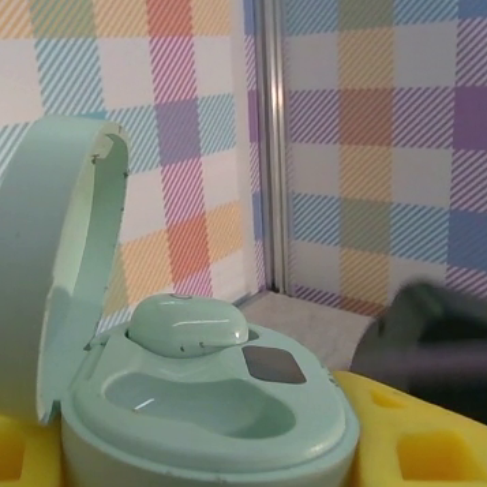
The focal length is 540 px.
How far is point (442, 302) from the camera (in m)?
0.206
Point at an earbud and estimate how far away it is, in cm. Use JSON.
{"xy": [172, 323], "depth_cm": 7.9}
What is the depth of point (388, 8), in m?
0.772
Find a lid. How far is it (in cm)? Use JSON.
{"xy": [44, 269], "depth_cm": 5.1}
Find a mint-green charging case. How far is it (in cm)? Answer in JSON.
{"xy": [150, 452], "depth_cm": 5.5}
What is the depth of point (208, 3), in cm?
79.1
